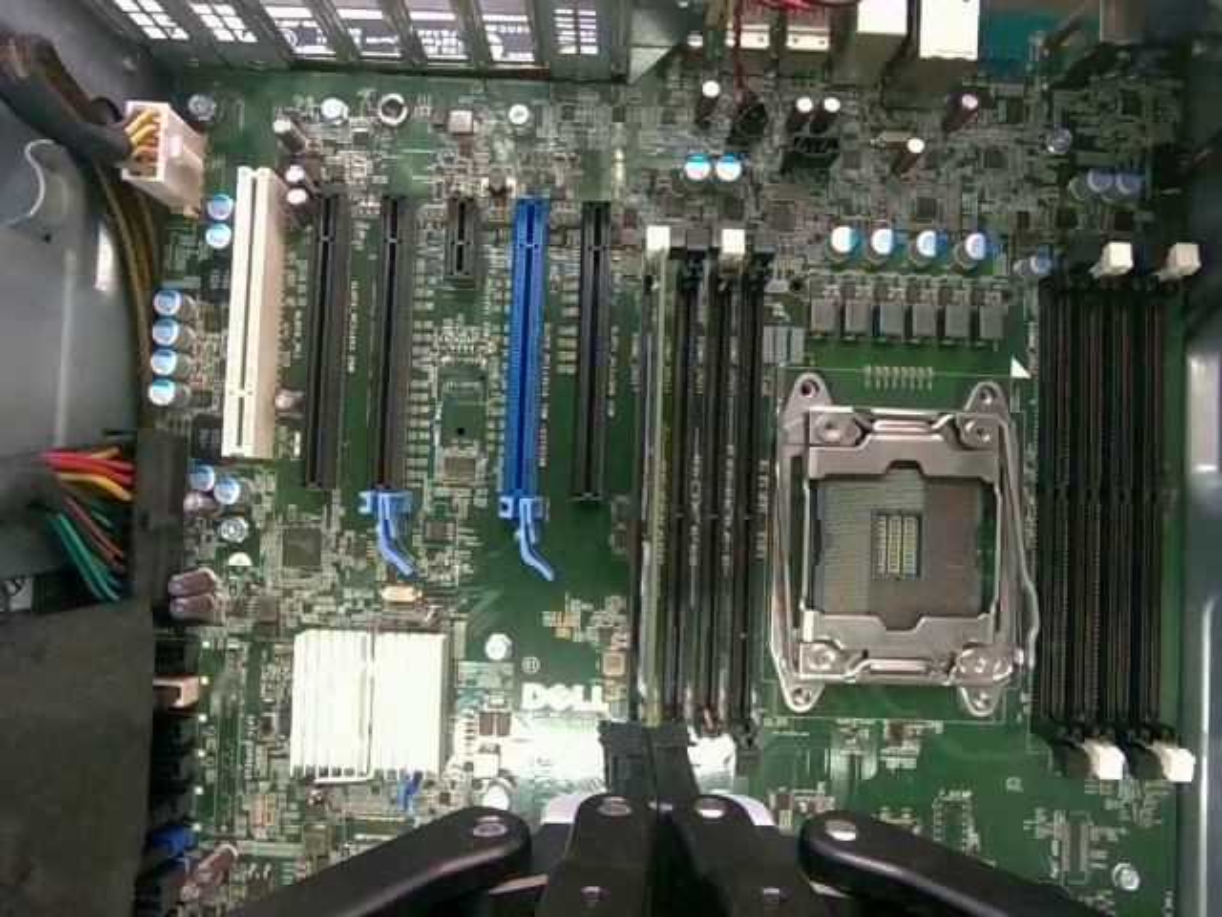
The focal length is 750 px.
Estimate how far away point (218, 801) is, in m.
0.229
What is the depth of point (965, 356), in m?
0.235
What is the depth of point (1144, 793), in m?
0.232
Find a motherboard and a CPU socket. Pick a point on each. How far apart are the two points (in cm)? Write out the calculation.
Motherboard: at (718, 396), depth ≈ 23.3 cm
CPU socket: at (902, 581), depth ≈ 23.0 cm
Gap across the image ≈ 8.0 cm
Depth gap = 23.3 - 23.0 = 0.3 cm
Total distance = √(gap across the image² + depth gap²) = √(8.0² + 0.3²) = 8.0 cm
